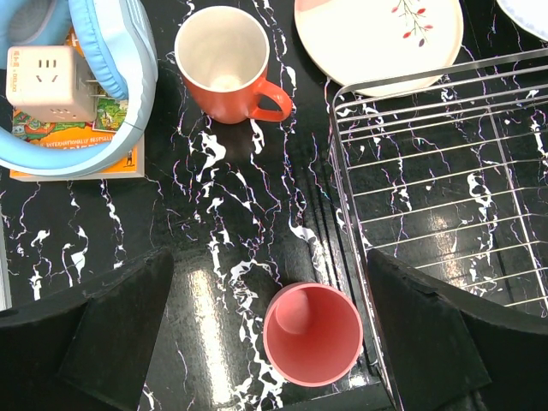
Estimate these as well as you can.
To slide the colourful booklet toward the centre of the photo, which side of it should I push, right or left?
Left.

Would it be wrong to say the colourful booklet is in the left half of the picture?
No.

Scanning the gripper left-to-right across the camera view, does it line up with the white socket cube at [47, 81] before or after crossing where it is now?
Before.

